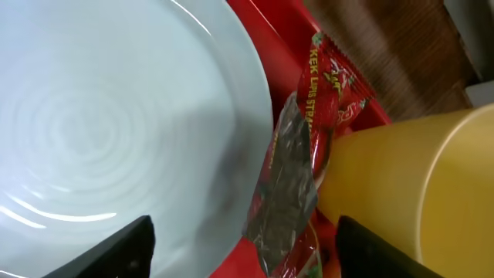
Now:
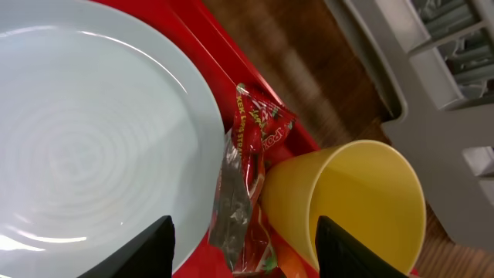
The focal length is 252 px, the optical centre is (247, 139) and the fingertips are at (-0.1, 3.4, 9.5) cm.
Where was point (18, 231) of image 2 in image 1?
[21, 203]
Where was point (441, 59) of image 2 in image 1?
out of view
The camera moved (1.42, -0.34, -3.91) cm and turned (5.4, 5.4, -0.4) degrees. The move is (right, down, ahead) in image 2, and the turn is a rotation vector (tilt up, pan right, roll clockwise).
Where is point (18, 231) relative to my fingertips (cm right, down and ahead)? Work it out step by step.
In image 1: (21, 203)
Lens distortion: small
With the camera's turn undone = (21, 203) rotated by (-5.4, -5.4, 0.4) degrees = (-35, 235)
Shift in x = -35 − 18 = -53 px
Pixels from centre = -35 − 247 = -282 px
Depth = (focal length × move right − pixels from centre × move ahead) / shift = (252 × 1.42 − (-282) × (-3.91)) / (-53) = (357.84 − 1102.62) / (-53) = -744.78 / (-53) = 14.1 cm
Right of the camera ≈ -13.0 cm
Down from the camera ≈ 5.2 cm
From the fingertips = (right, down, depth) − fingertips = (-13.0, 5.2, 14.1) − (-0.1, 3.4, 9.5) = (-12.9, 1.8, 4.6) cm
Between the fingers? no
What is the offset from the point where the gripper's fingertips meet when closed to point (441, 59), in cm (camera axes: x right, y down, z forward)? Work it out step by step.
In image 1: out of view, so can't triangulate
Depth by eye ≈ 17.3 cm
Right of the camera ≈ 13.5 cm
Down from the camera ≈ -5.6 cm
From the fingertips = (right, down, depth) − fingertips = (13.5, -5.6, 17.3) − (-0.1, 3.4, 9.5) = (13.6, -9.0, 7.8) cm
Between the fingers? no
